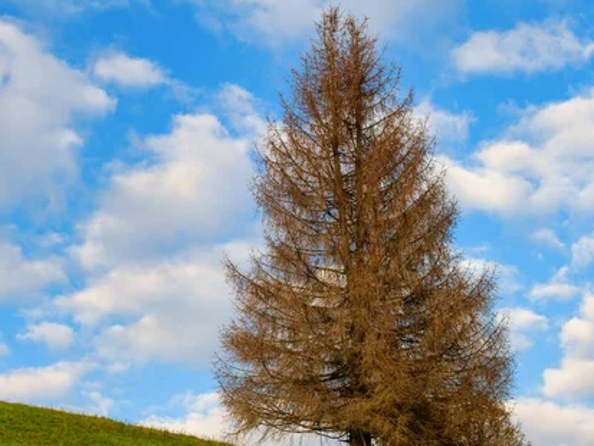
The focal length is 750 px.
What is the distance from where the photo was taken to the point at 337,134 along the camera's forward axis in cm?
2082

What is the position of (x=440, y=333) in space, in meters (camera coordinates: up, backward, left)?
(-2.66, -18.27, -3.47)

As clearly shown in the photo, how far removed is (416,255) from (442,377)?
318 centimetres

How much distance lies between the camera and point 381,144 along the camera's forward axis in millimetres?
20257

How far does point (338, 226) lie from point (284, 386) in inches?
176

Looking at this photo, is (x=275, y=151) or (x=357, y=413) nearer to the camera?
(x=357, y=413)

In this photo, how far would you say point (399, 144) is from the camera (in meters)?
20.4

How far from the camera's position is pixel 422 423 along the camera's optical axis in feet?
60.6

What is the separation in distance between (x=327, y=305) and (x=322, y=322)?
474mm

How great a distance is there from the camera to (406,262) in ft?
63.2

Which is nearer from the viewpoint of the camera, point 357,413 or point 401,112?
point 357,413

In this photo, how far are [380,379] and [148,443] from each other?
8737mm

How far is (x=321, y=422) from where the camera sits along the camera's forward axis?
18.7 metres

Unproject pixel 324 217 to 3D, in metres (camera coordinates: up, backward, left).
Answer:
(0.13, -20.30, -0.73)

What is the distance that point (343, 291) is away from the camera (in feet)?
63.1

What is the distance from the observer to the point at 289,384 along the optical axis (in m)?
18.6

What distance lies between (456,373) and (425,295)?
2039mm

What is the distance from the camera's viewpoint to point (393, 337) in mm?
18176

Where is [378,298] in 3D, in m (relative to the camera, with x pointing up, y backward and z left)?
(-1.85, -18.39, -2.00)

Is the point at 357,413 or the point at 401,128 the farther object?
the point at 401,128

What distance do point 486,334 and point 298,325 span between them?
4699 mm
